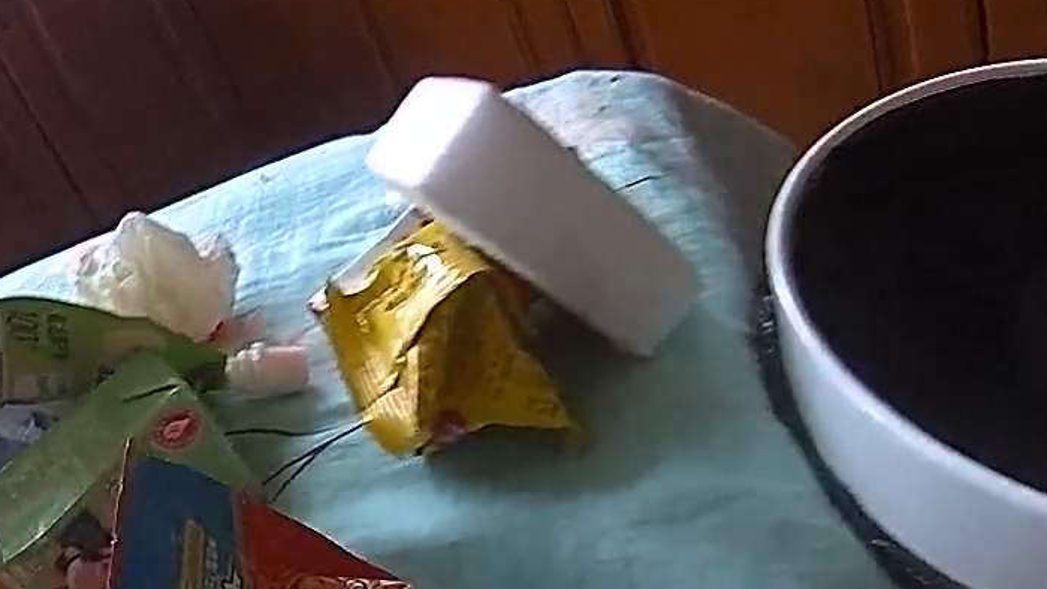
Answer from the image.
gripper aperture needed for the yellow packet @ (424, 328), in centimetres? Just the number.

4.5

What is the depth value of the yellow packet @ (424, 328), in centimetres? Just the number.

21.5

